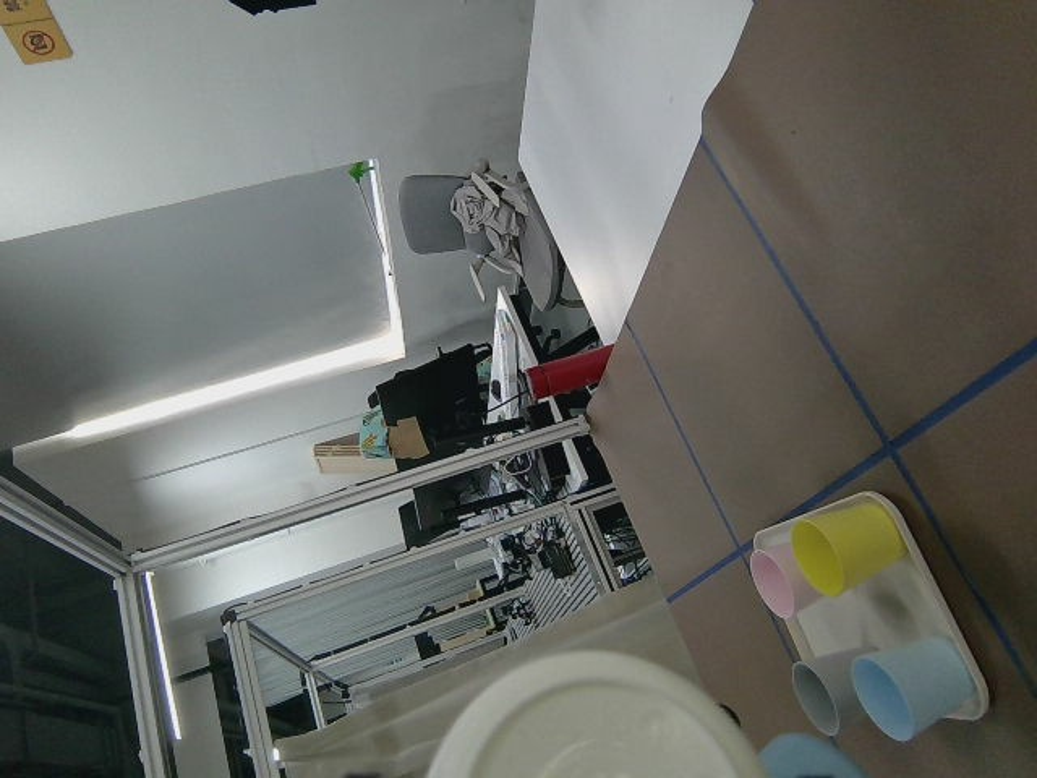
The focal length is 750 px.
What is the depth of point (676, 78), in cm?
105.8
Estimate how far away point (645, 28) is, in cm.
109.6
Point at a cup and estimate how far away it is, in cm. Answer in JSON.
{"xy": [913, 684], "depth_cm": 65.2}
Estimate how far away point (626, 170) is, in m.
1.29
